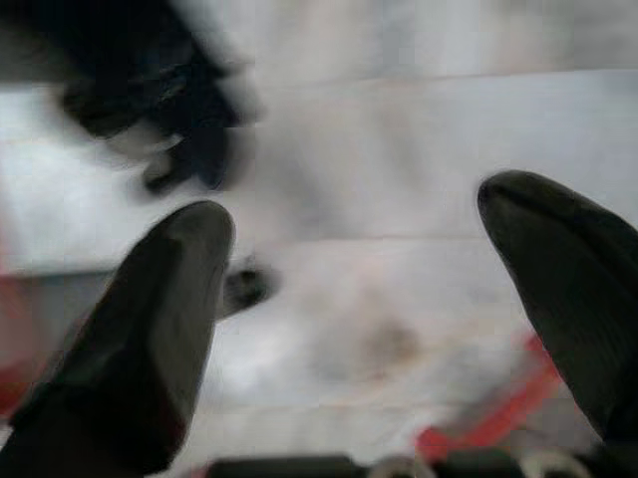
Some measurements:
> How far is the point at x=386, y=235 from me, looking through this camera?
[1] 1646 mm [2] 764 mm [3] 3547 mm
2
> Depth of the point at x=310, y=356 minus depth of the point at x=152, y=279?
[1] 998 mm [2] 694 mm [3] 1436 mm
2
> Depth of the point at x=616, y=402 from the viewer?
[1] 40 mm [2] 66 mm
2
> Estimate depth: the point at x=13, y=434.
[1] 211 mm [2] 91 mm [3] 139 mm [4] 60 mm
4
> does the point at x=297, y=320 exceed 400 mm in distance from the camera
[1] Yes [2] No
1
> Would you say the point at x=446, y=354 sits under 400 mm away from the camera?
[1] No [2] Yes
1
> How much is the distance from the point at x=152, y=279 to the point at x=446, y=354?
[1] 471 mm [2] 1188 mm [3] 748 mm [4] 1887 mm
3
